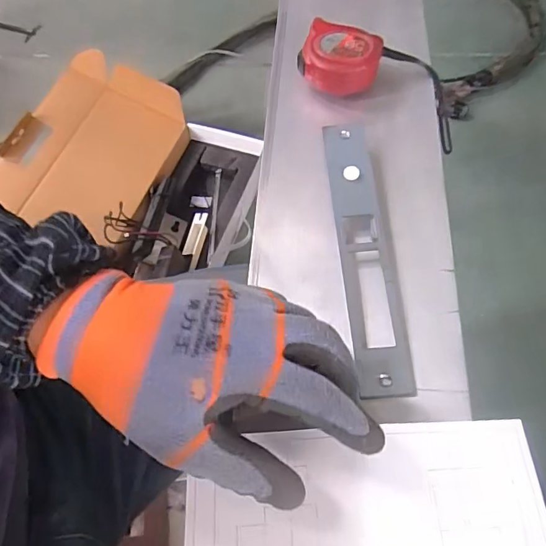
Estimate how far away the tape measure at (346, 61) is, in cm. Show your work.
Opposite edges: (300, 50), (377, 71)
True size ~ 7.1 cm
Size in pixels = sqrt((377 - 300)**2 + (71 - 50)**2) = 80 px
Focal length ~ 480 px
Distance from the camera = focal length * true size / size in pixels = 480 * 7.1 / 80 = 42.6 cm
